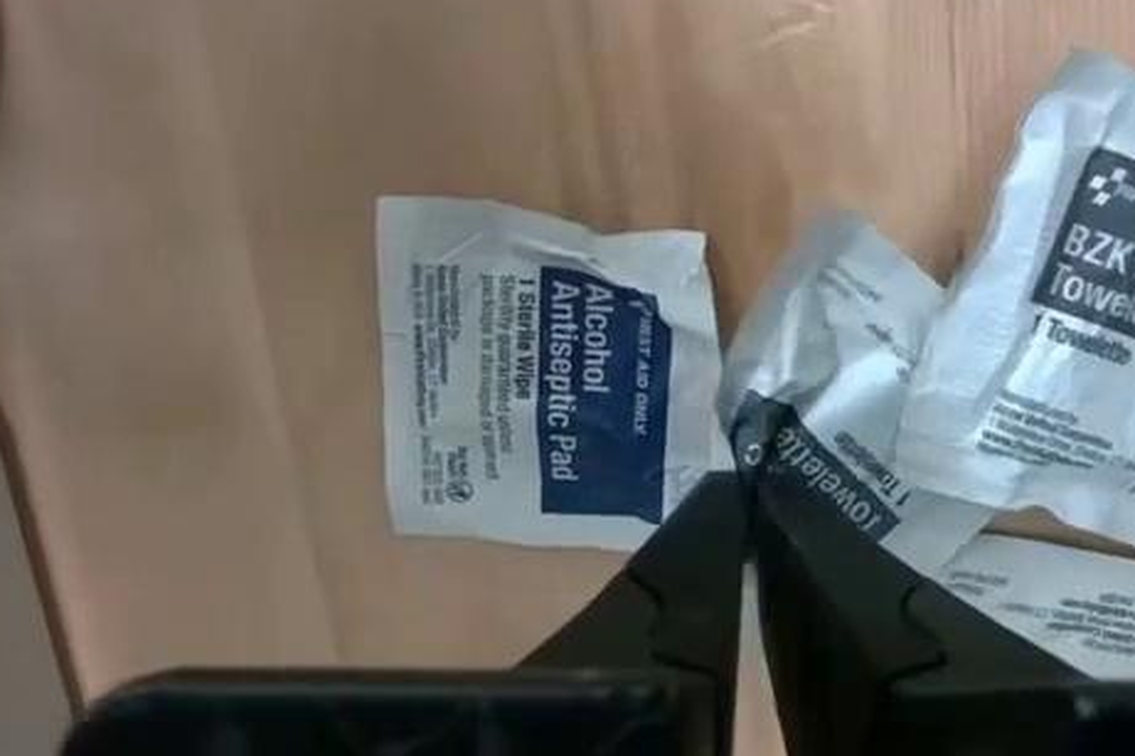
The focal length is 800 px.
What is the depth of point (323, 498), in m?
0.119
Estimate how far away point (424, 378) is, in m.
0.111
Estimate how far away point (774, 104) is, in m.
0.105
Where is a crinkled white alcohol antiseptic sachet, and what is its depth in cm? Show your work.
Pixel: (545, 316)
Endpoints: (385, 373), (717, 373)
Size in the image = 717 - 385 = 332 px
Real size ~ 4.7 cm
Distance = focal length * real size / size in the image = 800 * 4.7 / 332 = 11.3 cm
